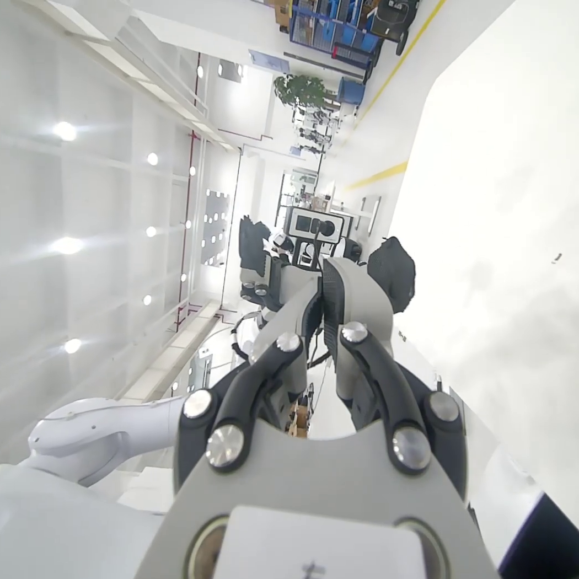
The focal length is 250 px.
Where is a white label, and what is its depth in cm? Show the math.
Position in the image: (265, 545)
Edge pixels: (223, 544), (420, 544)
Size in pixels = 420 - 223 = 197 px
True size ~ 3.6 cm
Depth = focal length * true size / size in pixels = 250 * 3.6 / 197 = 4.6 cm
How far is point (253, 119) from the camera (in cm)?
645.2
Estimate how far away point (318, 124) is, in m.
5.90
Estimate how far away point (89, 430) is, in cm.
38.7
